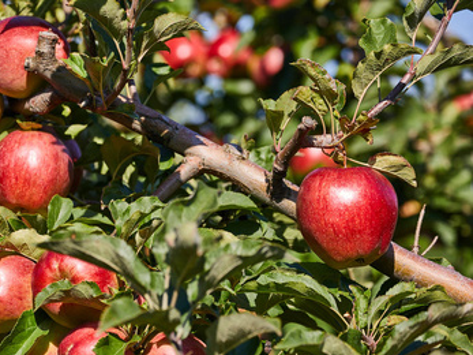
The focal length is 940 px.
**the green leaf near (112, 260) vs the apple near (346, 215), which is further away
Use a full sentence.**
Of the green leaf near (112, 260) and the apple near (346, 215), the one with the larger depth is the apple.

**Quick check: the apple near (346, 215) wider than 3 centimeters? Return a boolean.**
True

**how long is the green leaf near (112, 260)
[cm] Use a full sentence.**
The maximum extent of the green leaf near (112, 260) is roughly 8.1 centimeters.

